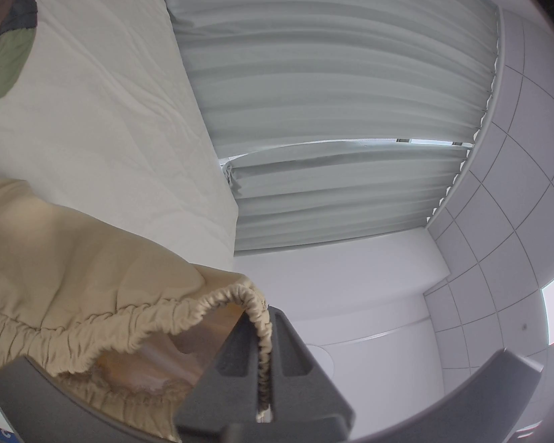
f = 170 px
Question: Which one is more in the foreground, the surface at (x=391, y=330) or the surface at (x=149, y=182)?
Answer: surface at (x=149, y=182)

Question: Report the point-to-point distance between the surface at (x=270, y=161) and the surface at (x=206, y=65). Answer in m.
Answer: 0.80

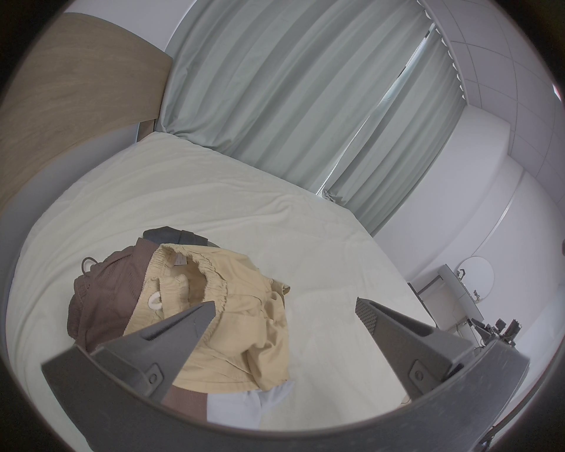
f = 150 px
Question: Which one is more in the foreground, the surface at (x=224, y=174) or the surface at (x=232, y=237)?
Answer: surface at (x=232, y=237)

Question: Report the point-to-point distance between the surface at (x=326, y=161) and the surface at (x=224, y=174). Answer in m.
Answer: 0.91

